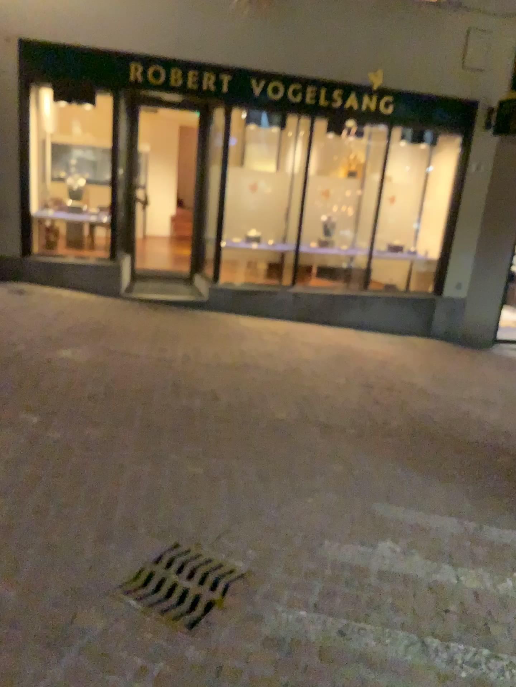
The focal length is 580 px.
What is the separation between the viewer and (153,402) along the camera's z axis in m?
4.42

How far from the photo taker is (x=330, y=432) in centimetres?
450

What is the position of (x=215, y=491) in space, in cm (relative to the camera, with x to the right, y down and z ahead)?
(-23, 86, 319)

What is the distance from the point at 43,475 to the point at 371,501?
1847 millimetres

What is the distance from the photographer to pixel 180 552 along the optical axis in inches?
101

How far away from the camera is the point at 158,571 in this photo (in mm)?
2395

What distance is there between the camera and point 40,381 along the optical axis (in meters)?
4.39

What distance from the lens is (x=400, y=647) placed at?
6.94 feet

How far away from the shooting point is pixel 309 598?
2.35 metres

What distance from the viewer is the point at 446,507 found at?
140 inches

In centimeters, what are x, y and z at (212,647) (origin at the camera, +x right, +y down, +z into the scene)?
(-15, 107, 199)

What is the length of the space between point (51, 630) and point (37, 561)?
1.33 feet

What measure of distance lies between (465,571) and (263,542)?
97cm

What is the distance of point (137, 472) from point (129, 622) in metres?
1.21

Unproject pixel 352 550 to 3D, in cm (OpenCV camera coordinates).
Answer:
(46, 104, 280)

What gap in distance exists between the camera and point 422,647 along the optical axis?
213cm
